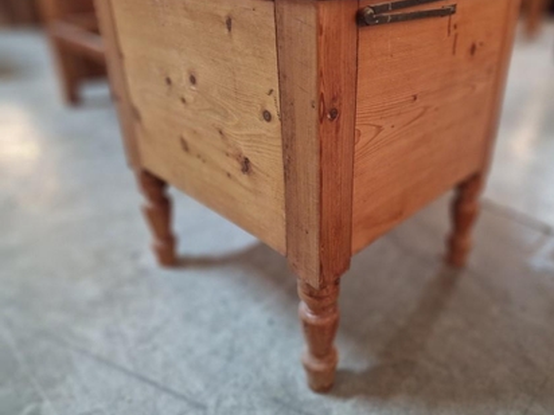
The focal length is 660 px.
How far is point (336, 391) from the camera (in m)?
0.962
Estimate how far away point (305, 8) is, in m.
0.687
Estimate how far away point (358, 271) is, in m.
1.224
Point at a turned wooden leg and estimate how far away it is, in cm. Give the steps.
Pixel: (319, 332)
Edge pixels: (318, 289), (322, 391)
Apparent size = √((322 − 318)² + (391 − 289)²) = 102 px
Physical size ≈ 13.8 cm
Distance = focal length × physical size ÷ apparent size = 660 × 13.8 ÷ 102 = 89.3 cm
